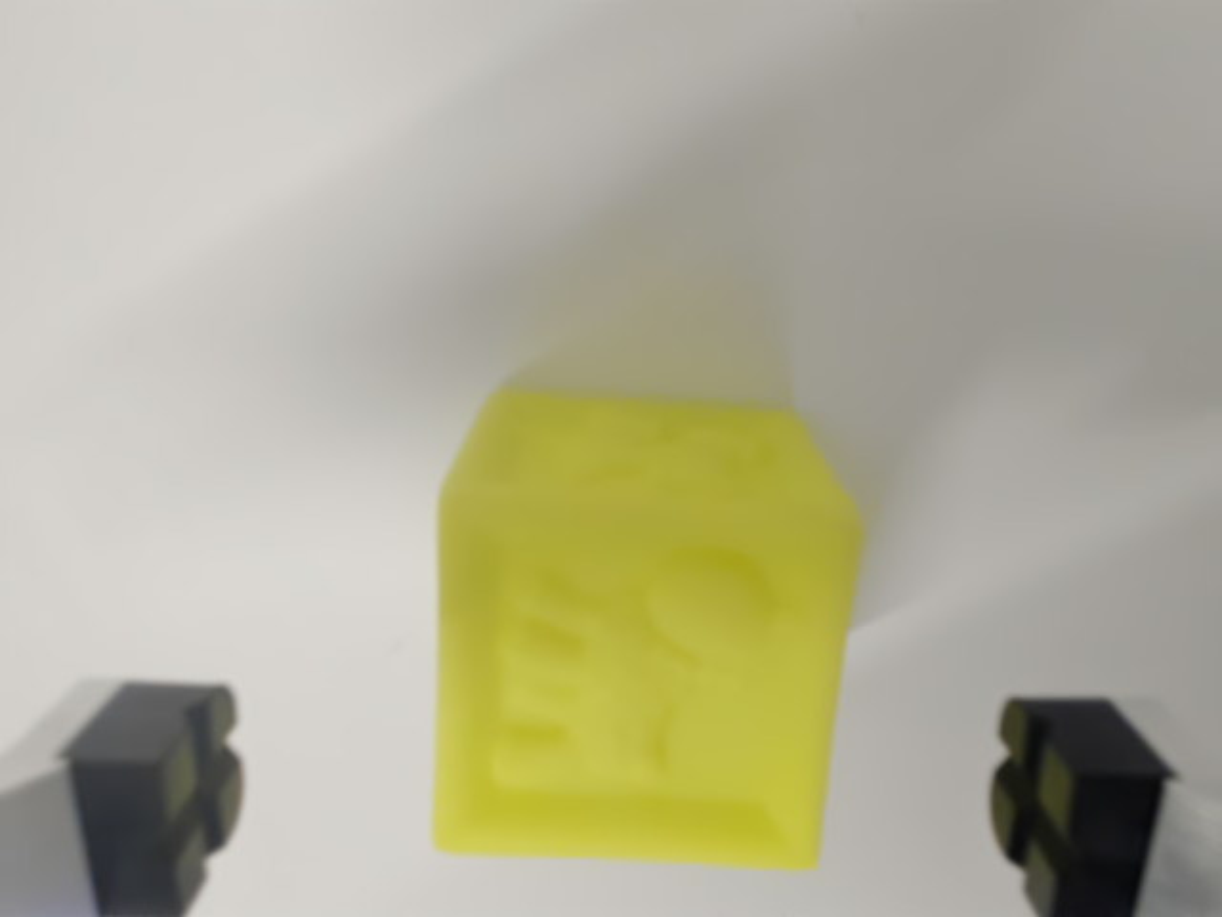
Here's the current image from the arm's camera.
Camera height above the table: 165 millimeters
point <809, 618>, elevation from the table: 51 millimeters
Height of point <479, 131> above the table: 0 millimeters
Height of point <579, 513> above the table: 53 millimeters
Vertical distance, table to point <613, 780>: 52 millimeters
